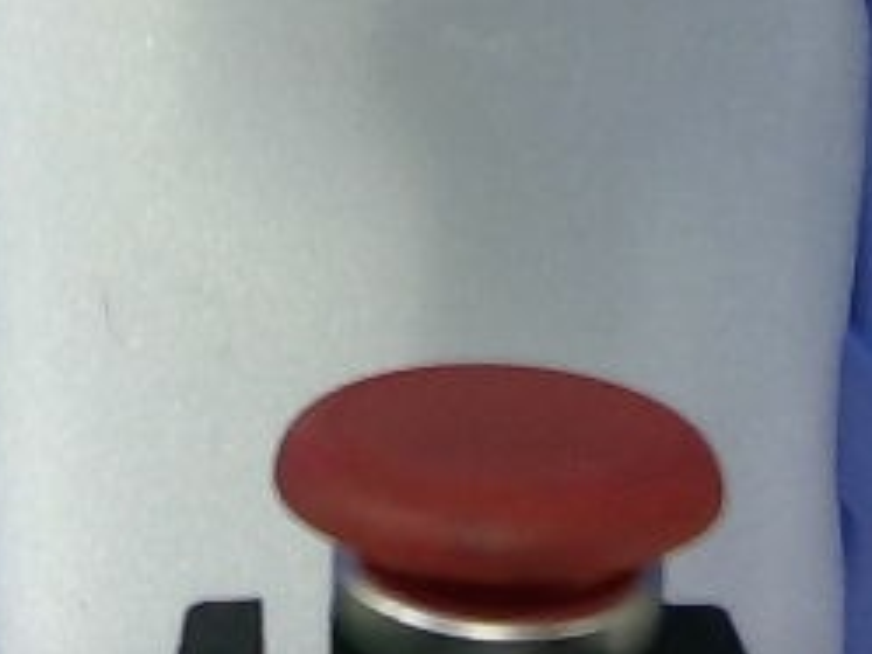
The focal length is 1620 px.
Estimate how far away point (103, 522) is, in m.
0.316
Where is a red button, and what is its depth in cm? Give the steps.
Location: (520, 484)
Edge pixels: (278, 489), (719, 489)
Apparent span = 719 - 278 = 441 px
Actual span ≈ 3.8 cm
Depth = focal length × actual span / apparent span = 1620 × 3.8 / 441 = 14.0 cm
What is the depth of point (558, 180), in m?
0.301
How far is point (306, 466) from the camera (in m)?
0.141
